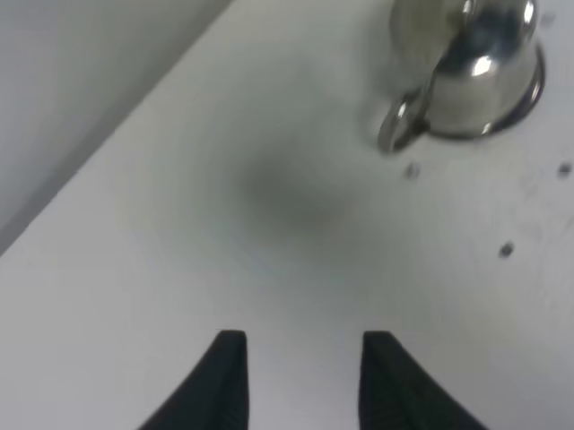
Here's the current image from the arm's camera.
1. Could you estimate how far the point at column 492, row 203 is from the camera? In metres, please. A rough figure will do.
0.36 meters, roughly.
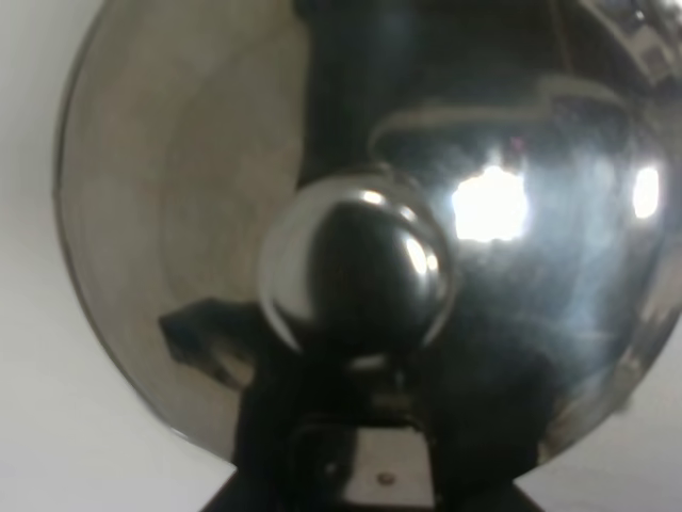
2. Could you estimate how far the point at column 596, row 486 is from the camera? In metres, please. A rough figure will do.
0.26 meters, roughly.
